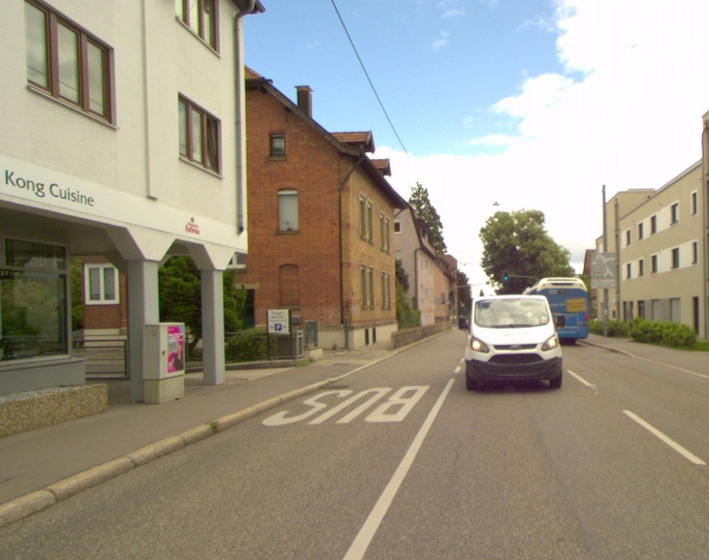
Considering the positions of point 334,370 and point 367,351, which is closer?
point 334,370

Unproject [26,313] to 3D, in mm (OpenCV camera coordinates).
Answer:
(-14486, 1757, 29337)

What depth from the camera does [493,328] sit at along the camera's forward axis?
10941 millimetres

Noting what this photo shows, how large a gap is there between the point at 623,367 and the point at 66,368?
1385 centimetres

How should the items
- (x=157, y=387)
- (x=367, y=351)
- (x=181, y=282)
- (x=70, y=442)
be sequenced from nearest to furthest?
1. (x=70, y=442)
2. (x=157, y=387)
3. (x=181, y=282)
4. (x=367, y=351)

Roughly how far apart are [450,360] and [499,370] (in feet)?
29.2

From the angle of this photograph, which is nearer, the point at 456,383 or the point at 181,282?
the point at 456,383

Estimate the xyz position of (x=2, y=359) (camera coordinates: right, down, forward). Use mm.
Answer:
(-6156, 1531, 11643)

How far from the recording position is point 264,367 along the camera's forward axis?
17447 millimetres

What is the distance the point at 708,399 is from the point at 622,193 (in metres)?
40.8

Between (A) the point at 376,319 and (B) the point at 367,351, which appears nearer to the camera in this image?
(B) the point at 367,351

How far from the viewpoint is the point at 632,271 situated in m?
40.2

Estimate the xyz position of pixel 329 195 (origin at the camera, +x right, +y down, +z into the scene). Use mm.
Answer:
(-723, -3613, 24511)

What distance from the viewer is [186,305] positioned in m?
18.7

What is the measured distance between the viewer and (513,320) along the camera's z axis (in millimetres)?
13241

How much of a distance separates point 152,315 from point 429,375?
696 cm

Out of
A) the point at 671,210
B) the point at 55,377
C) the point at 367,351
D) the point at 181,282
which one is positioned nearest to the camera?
the point at 55,377

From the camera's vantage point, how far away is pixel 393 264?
111 feet

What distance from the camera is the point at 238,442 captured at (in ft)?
26.4

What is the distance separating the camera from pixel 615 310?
153 ft

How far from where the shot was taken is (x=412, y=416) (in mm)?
8885

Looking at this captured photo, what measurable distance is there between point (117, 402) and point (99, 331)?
16.4m

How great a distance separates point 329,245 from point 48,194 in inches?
628
